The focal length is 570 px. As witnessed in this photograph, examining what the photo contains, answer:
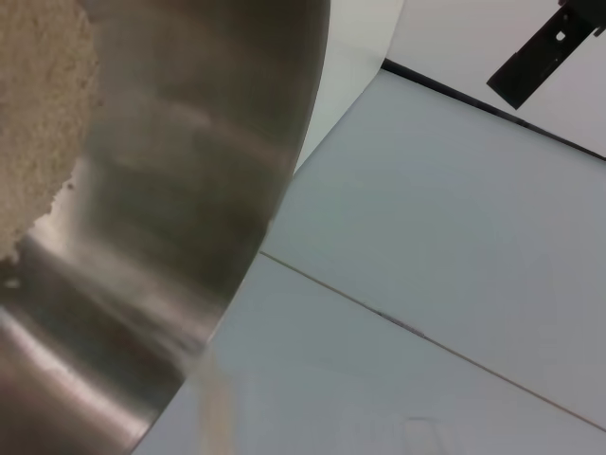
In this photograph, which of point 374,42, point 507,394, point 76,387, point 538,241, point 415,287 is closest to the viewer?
point 76,387

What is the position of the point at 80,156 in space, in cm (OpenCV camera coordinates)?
(-9.7, -3.0, 24.4)

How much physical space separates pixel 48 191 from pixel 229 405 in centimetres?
27.2

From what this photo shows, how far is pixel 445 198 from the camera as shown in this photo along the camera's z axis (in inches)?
26.00

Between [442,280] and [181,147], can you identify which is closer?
[181,147]

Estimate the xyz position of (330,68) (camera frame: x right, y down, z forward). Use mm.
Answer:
(22, -164, 589)

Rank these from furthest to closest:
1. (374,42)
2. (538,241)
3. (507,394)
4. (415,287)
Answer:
(374,42) > (538,241) > (415,287) > (507,394)

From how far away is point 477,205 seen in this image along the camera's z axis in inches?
26.03

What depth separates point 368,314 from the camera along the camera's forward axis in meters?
0.54

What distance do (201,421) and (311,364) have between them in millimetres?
103

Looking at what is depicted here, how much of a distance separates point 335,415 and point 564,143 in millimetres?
509

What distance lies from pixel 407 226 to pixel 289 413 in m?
0.25

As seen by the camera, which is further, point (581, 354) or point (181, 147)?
point (581, 354)

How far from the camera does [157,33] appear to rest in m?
0.22

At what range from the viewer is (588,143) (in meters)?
0.75

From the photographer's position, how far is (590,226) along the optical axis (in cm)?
66.6

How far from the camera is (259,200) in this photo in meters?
0.26

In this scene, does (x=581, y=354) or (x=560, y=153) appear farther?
(x=560, y=153)

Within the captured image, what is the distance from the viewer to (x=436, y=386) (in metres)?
0.50

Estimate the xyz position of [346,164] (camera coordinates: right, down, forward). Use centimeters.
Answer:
(4.3, -7.6, 67.4)

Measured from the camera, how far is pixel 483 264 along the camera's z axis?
601 mm

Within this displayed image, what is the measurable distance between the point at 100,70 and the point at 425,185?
1.621 ft

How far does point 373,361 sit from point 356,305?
2.31 inches
